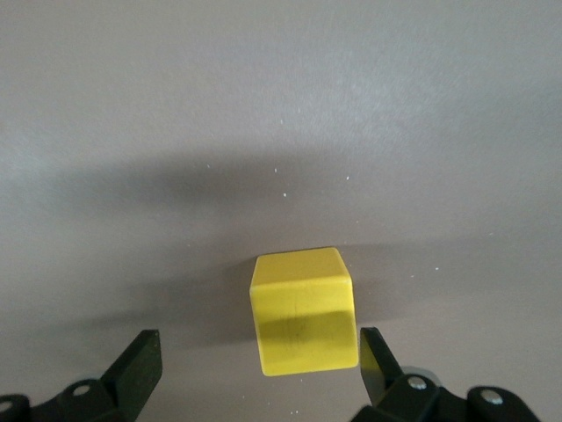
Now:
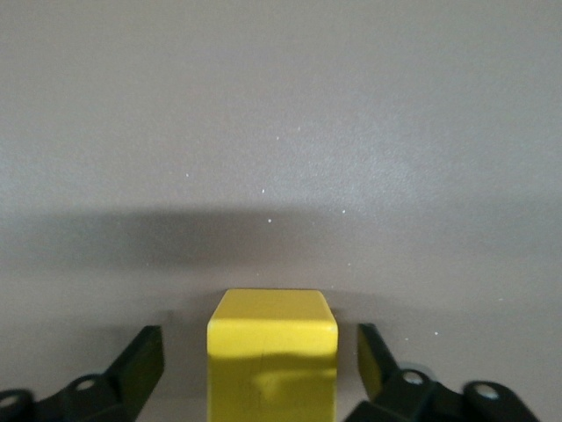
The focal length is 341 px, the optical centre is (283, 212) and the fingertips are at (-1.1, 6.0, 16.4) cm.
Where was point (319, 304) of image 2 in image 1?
[335, 261]
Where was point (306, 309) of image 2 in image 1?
[324, 266]
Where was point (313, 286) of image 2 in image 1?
[329, 243]
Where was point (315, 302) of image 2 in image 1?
[332, 260]
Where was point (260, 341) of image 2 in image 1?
[292, 298]
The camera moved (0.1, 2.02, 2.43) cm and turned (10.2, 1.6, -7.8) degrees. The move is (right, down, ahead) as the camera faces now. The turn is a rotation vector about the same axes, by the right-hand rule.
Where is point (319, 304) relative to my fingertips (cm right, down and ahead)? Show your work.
Match in image 1: (335, 261)
Lens distortion: small
Corrected for the turn = (335, 261) rotated by (-10.2, -1.6, 7.8) degrees = (316, 331)
Disparity in y = 331 - 304 = 27 px
Pixels from centre = 331 - 212 = 119 px
Depth = (focal length * move down - pixels from centre * move ahead) / disparity = (341 * 2.02 - 119 * 2.43) / 27 = (688.82 - 289.17) / 27 = 399.65 / 27 = 14.8 cm
Right of the camera = (x - centre x) * depth / focal length = (319 - 283) * 14.8 / 341 = 1.6 cm
Down from the camera = (y - centre y) * depth / focal length = (304 - 212) * 14.8 / 341 = 4.0 cm
From the fingertips = (right, down, depth) - fingertips = (1.6, 4.0, 14.8) - (-1.1, 6.0, 16.4) = (2.7, -2.0, -1.6) cm
Is that point where the fingertips would close? no
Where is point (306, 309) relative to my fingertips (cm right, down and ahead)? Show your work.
Match in image 1: (324, 266)
Lens distortion: small
Corrected for the turn = (324, 266) rotated by (-10.2, -1.6, 7.8) degrees = (304, 335)
Disparity in y = 335 - 309 = 26 px
Pixels from centre = 335 - 212 = 123 px
Depth = (focal length * move down - pixels from centre * move ahead) / disparity = (341 * 2.02 - 123 * 2.43) / 26 = (688.82 - 298.89) / 26 = 389.93 / 26 = 15.0 cm
Right of the camera = (x - centre x) * depth / focal length = (306 - 283) * 15.0 / 341 = 1.0 cm
Down from the camera = (y - centre y) * depth / focal length = (309 - 212) * 15.0 / 341 = 4.3 cm
From the fingertips = (right, down, depth) - fingertips = (1.0, 4.3, 15.0) - (-1.1, 6.0, 16.4) = (2.1, -1.7, -1.4) cm
Is that point where the fingertips would close? no
